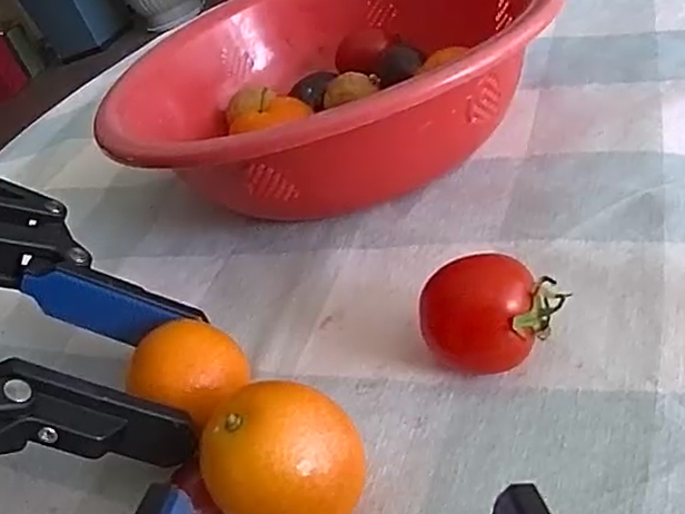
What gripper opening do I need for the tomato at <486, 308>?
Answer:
Around 1.3 inches across.
